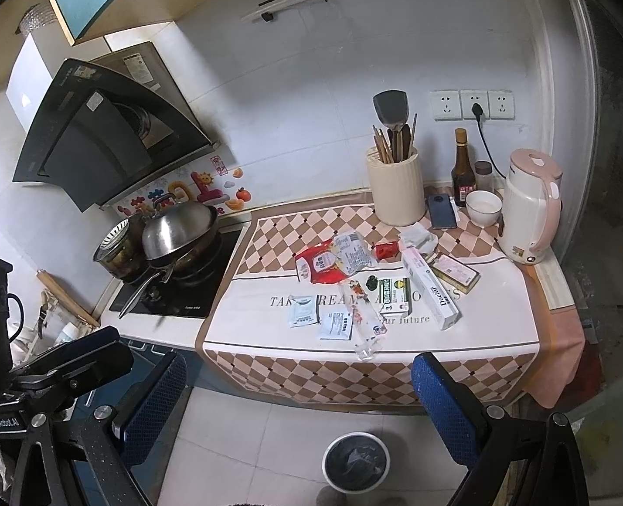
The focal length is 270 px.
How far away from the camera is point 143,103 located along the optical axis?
57.7 cm

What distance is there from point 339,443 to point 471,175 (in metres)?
1.043

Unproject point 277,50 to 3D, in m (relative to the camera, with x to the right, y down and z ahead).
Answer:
(-0.086, -0.586, 0.606)

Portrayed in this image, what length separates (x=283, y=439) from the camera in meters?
1.117

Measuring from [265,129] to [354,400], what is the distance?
0.880 meters

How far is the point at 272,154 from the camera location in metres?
0.878

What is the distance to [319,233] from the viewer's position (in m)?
0.877

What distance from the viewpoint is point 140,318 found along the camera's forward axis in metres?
0.891

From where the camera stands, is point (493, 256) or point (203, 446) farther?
point (203, 446)

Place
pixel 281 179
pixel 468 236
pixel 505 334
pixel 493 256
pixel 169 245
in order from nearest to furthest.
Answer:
pixel 505 334
pixel 493 256
pixel 468 236
pixel 169 245
pixel 281 179

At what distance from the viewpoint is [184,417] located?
1.330m

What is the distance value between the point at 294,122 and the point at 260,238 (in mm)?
429

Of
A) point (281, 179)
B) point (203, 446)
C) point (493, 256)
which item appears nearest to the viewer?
point (493, 256)

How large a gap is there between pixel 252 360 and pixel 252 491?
97.0cm

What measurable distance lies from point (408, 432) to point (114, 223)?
1.849 m

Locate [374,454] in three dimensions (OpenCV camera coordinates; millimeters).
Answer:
(274, 820, 856)

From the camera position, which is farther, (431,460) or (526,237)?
(431,460)

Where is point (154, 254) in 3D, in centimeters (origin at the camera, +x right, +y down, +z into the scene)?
(-51.3, -0.4, 77.6)

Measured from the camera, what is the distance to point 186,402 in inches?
55.03

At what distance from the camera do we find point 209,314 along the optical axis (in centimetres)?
77.3

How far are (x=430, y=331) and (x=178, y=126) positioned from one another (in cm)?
88.6

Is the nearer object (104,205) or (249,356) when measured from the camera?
(249,356)

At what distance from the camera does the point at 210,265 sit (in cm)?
89.8
